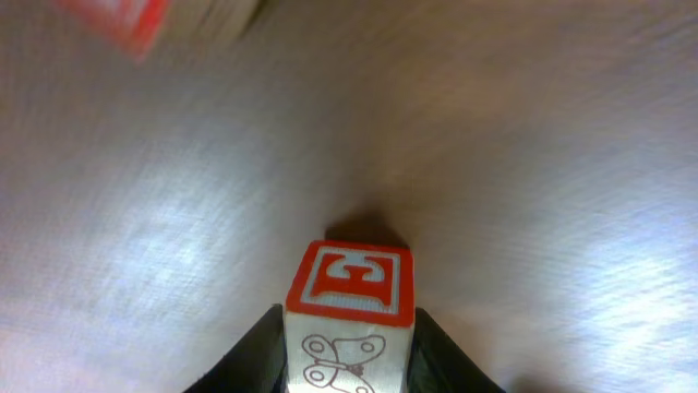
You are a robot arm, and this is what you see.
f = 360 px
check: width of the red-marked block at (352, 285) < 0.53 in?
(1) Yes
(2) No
2

